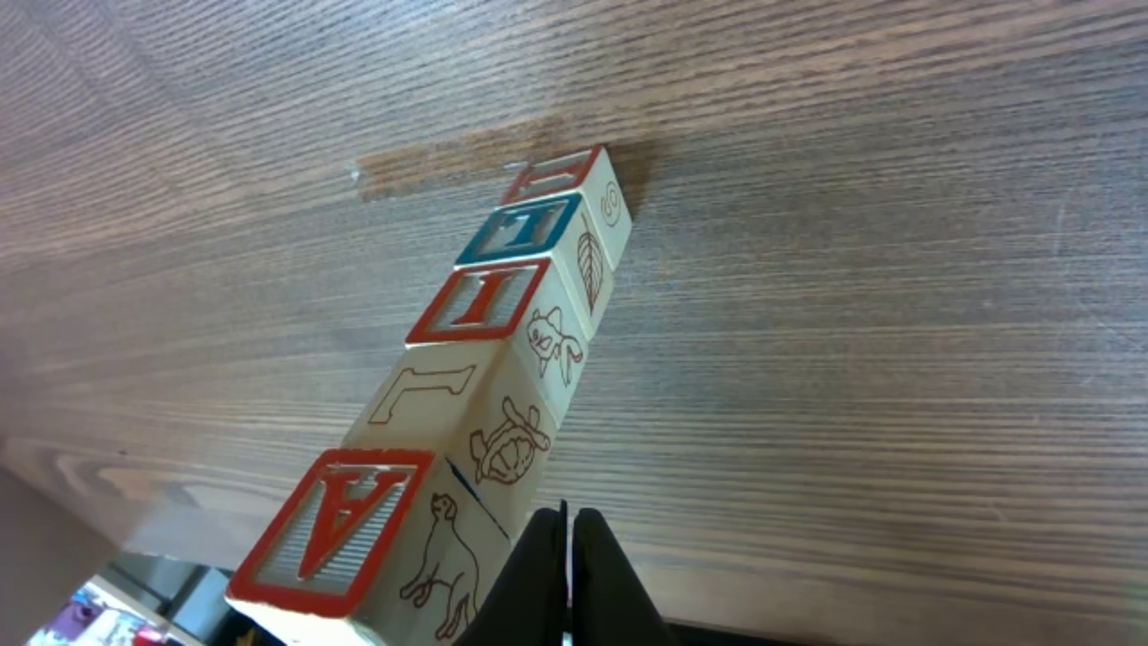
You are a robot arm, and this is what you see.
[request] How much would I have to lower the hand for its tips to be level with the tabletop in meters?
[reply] 0.125 metres
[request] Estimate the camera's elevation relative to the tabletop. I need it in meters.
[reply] 0.170 metres
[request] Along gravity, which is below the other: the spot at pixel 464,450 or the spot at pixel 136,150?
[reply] The spot at pixel 136,150
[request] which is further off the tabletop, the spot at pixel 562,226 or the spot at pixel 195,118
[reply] The spot at pixel 562,226
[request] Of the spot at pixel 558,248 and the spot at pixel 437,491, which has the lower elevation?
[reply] The spot at pixel 558,248
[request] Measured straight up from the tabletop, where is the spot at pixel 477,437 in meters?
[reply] 0.113 metres
